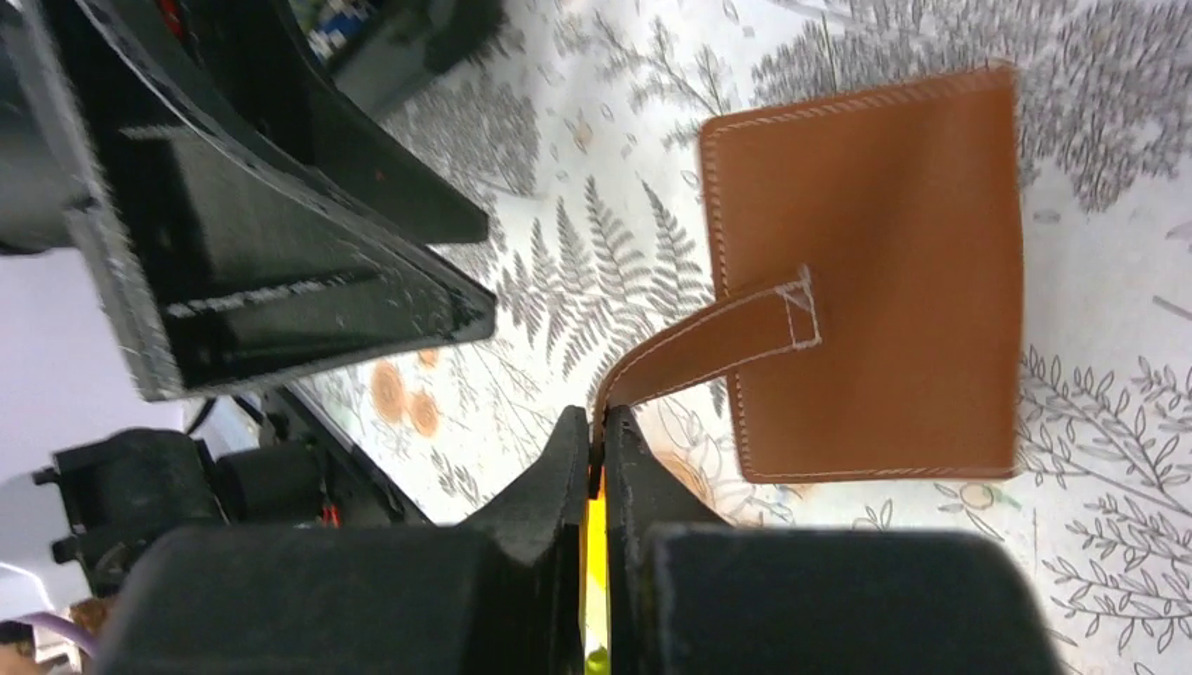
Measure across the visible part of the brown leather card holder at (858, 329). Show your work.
Actual span ≈ 10.9 cm
Opposite edges: (805, 103), (812, 481)
Span in the image = √((812 - 805)² + (481 - 103)²) = 378 px
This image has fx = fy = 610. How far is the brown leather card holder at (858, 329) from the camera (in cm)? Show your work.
Depth = focal length × actual span / span in the image = 610 × 10.9 / 378 = 17.6 cm
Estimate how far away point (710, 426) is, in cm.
23.7
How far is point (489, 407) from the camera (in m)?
0.323
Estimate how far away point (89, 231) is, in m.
0.127
